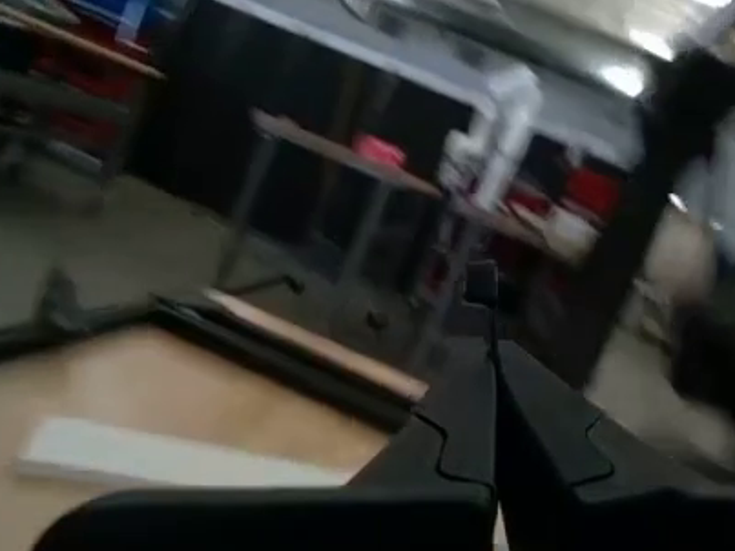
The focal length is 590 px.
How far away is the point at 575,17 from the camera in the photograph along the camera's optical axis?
3638 mm

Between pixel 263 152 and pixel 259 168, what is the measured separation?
0.073 meters

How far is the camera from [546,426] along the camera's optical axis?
7.0cm

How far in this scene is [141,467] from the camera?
1.227 feet

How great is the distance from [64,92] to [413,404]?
3.427 meters

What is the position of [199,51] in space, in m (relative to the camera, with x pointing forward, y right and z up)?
(4.352, -1.182, 1.597)

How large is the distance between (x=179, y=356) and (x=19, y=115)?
3545mm

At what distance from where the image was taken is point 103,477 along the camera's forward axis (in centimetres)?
35.8

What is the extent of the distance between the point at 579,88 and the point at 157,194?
10.448 feet

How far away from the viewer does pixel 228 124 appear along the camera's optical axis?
4.300 meters

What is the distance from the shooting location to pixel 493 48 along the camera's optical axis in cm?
441.4

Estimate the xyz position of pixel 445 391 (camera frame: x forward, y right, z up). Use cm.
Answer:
(8.2, 1.1, -1.6)

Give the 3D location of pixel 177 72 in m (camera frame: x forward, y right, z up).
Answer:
(4.359, -1.332, 1.449)

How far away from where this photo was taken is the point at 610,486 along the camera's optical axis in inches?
2.16

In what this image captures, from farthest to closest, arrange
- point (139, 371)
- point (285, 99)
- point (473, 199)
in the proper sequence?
point (285, 99), point (473, 199), point (139, 371)

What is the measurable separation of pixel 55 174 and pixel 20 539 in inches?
156.92

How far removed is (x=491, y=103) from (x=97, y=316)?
7.115 ft

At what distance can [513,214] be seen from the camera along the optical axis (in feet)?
8.472

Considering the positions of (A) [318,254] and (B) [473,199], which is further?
(A) [318,254]

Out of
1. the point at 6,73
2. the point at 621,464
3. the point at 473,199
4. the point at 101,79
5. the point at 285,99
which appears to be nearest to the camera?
the point at 621,464

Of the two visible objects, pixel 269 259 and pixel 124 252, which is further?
pixel 269 259

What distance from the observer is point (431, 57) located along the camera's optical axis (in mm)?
4488

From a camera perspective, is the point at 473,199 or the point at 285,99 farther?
the point at 285,99
